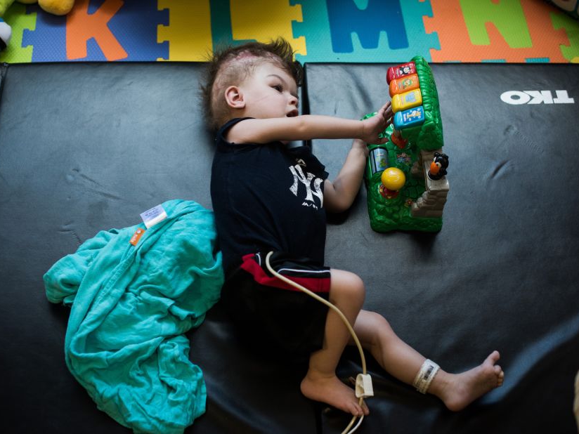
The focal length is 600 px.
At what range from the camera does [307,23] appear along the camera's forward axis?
2158 millimetres

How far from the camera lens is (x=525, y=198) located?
1602mm

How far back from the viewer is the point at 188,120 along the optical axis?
1688 millimetres

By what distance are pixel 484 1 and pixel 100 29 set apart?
1.41m

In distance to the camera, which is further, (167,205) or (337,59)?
(337,59)

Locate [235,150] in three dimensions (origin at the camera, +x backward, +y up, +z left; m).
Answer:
(-1.42, 0.16, 0.13)

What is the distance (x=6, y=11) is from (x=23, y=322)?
128 cm

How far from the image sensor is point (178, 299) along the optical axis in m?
1.37

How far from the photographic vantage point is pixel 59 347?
53.2 inches

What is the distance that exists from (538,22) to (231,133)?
1395 millimetres

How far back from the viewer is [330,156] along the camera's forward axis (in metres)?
1.64

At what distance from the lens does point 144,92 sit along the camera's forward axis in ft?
5.72

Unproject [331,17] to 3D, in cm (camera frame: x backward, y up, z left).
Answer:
(-217, 72, -15)

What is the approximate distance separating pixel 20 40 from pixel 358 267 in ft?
4.79

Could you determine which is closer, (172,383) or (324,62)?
(172,383)

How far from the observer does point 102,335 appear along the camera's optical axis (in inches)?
50.6

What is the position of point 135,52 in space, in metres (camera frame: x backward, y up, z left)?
(-2.08, 0.57, 0.53)

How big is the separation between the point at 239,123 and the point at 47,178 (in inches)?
22.1

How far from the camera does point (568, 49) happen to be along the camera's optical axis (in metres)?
2.15

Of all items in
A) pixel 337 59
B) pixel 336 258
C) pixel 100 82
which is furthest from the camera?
pixel 337 59

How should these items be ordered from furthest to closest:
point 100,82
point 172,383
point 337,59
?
point 337,59
point 100,82
point 172,383

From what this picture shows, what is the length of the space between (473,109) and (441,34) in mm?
558

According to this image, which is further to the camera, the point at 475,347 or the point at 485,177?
the point at 485,177
